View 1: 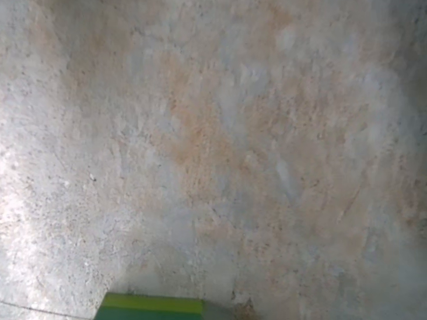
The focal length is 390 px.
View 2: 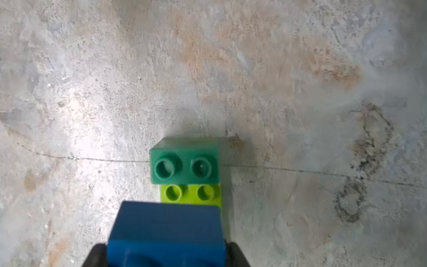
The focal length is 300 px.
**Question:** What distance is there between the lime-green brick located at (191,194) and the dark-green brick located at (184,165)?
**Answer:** Approx. 1.5 cm

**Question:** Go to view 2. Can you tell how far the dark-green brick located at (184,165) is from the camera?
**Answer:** Approx. 14.7 cm

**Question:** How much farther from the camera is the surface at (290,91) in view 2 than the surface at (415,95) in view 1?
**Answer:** 4.1 cm

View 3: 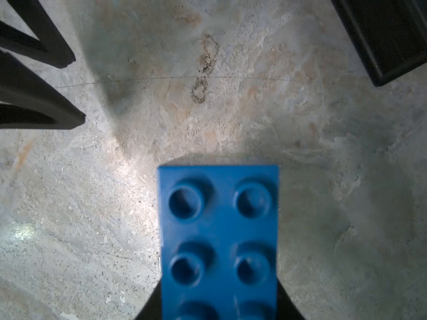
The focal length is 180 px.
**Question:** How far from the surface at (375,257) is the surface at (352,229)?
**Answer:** Approx. 2.6 cm

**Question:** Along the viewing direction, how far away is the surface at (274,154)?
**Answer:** Approx. 14.4 cm

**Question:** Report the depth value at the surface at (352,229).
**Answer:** Approx. 14.1 cm

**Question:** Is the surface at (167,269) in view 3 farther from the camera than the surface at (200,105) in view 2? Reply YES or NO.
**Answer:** NO

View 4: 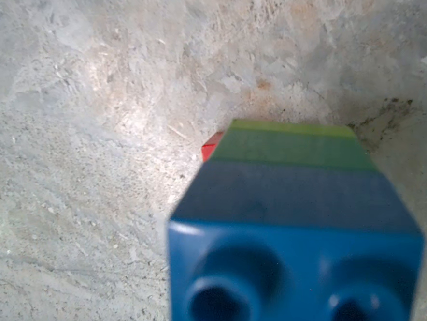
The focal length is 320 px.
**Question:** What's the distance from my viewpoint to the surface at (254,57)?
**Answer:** Approx. 12.0 cm

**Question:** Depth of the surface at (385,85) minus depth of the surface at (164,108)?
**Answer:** Approx. -2.2 cm

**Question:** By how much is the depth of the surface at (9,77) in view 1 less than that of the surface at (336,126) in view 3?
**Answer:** 3.5 cm

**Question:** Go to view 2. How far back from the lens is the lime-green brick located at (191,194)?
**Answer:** Approx. 15.4 cm

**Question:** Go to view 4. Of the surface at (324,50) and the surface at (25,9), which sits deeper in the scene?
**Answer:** The surface at (25,9)

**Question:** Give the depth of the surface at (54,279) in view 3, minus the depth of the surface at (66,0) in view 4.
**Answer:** 2.6 cm

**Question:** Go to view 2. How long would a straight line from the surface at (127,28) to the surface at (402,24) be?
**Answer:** Approx. 13.6 cm

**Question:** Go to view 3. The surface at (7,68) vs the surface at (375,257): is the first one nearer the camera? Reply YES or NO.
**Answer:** YES

